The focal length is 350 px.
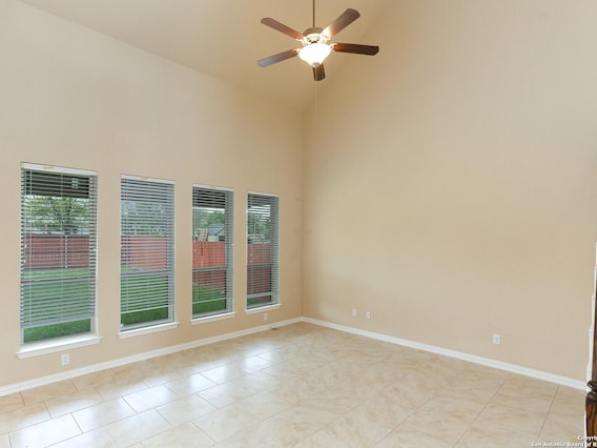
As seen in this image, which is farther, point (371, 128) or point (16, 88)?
point (371, 128)

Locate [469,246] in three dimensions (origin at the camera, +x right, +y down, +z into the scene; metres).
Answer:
(2.23, 0.30, 4.68)

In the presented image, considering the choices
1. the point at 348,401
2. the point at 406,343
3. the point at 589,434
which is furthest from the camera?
the point at 406,343

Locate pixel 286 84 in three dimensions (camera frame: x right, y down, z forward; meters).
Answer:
(-0.21, -2.35, 5.91)

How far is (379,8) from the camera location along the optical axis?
539 centimetres

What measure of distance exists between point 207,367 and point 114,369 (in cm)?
110

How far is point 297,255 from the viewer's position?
659cm

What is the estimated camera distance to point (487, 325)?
452cm

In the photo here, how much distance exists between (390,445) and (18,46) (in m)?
5.16

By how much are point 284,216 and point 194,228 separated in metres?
1.77

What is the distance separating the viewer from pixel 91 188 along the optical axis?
4126 mm

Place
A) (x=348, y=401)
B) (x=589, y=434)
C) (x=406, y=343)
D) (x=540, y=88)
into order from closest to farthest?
(x=589, y=434) < (x=348, y=401) < (x=540, y=88) < (x=406, y=343)

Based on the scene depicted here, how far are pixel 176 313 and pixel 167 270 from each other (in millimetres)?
610

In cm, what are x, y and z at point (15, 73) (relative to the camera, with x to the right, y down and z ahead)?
(-294, -157, 353)

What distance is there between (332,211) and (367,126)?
153cm

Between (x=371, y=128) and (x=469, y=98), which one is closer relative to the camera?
(x=469, y=98)

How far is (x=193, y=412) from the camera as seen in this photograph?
3172 millimetres

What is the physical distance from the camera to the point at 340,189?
609 cm

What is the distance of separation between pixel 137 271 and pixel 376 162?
3.87 meters

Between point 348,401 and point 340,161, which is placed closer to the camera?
point 348,401

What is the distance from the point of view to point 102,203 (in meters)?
4.15

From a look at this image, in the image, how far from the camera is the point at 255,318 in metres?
5.84

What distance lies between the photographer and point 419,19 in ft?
16.8
